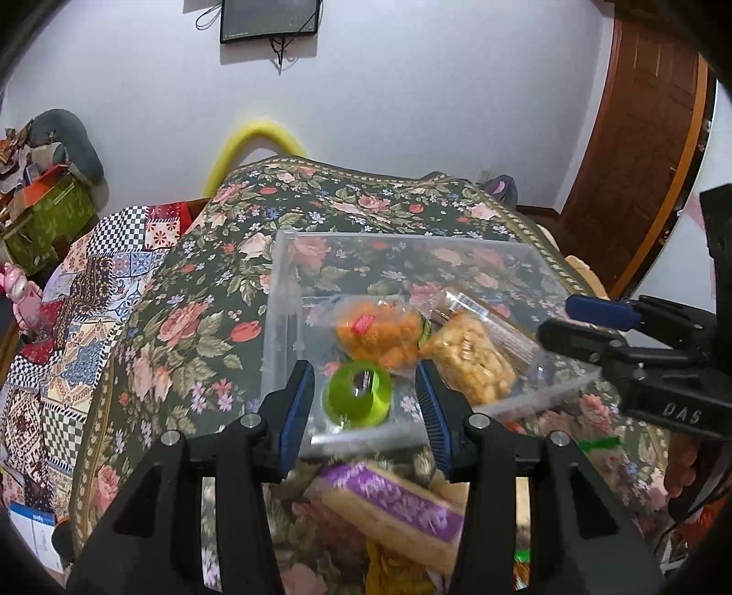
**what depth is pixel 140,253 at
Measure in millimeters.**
558 mm

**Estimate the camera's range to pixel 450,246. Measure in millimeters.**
244 mm

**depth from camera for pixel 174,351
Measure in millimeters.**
205 mm

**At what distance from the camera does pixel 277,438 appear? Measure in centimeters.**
7.1 cm

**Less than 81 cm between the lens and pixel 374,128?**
no

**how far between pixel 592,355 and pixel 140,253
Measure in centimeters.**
85.4 cm

